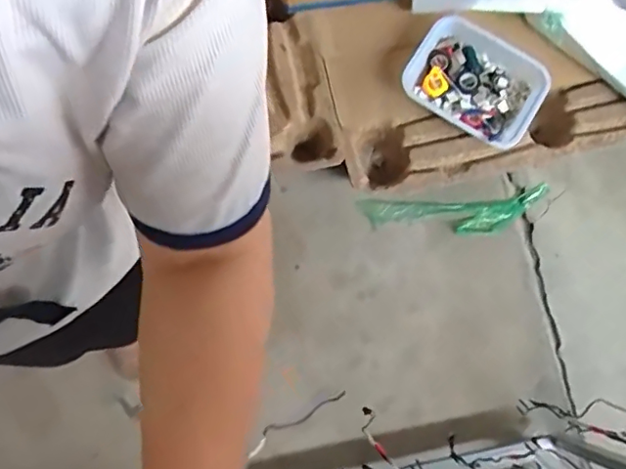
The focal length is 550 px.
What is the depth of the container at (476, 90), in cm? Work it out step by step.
Edge pixels: (416, 48), (535, 115)
Real size ≈ 34.2 cm
Size in pixels = √((535 - 416)² + (115 - 48)²) = 137 px
Depth = focal length · real size / size in pixels = 550 · 34.2 / 137 = 137.3 cm
